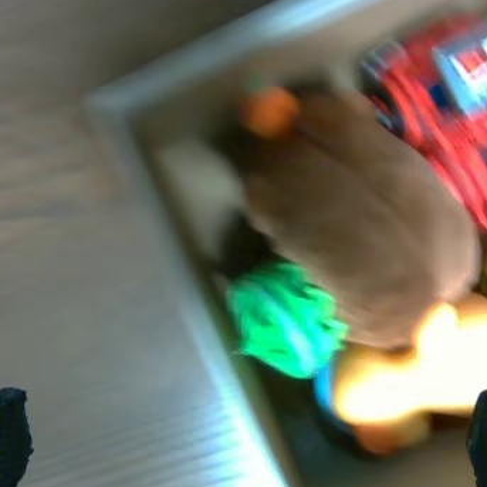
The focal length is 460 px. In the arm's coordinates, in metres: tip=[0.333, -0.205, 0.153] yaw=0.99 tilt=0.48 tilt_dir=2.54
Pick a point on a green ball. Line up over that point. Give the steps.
Green ball: at (290, 328)
Where the gripper would land: (236, 334)
Error right in the picture ≈ 0.022 m
Error up in the picture ≈ 0.005 m
Picture right, in the arm's axes = (cos(yaw), sin(yaw)) = (cos(0.99), sin(0.99)) = (0.549, 0.836)
Picture up, in the arm's axes = (-sin(yaw), cos(yaw)) = (-0.836, 0.549)
Move = error right × picture right + error up × picture up = 0.022 × (0.549, 0.836) + 0.005 × (-0.836, 0.549) = (0.008, 0.021) m
New position = tip + move = (0.333, -0.205) + (0.008, 0.021) = (0.341, -0.184) m
Distance to move = √(0.008² + 0.021²) = 0.022 m
Lined up to begin with (within 0.02 m)? 0.022 ≥ 0.02, so no
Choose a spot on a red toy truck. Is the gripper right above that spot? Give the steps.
Red toy truck: at (455, 81)
Where the gripper would land: (236, 334)
Error right in the picture ≈ 0.085 m
Error up in the picture ≈ 0.105 m
Picture right, in the arm's axes = (cos(yaw), sin(yaw)) = (cos(0.99), sin(0.99)) = (0.549, 0.836)
Picture up, in the arm's axes = (-sin(yaw), cos(yaw)) = (-0.836, 0.549)
Move = error right × picture right + error up × picture up = 0.085 × (0.549, 0.836) + 0.105 × (-0.836, 0.549) = (-0.041, 0.129) m
New position = tip + move = (0.333, -0.205) + (-0.041, 0.129) = (0.292, -0.076) m
Distance to move = √((-0.041)² + 0.129²) = 0.135 m
Lined up (within 0.02 m)? 0.135 ≥ 0.02, so no
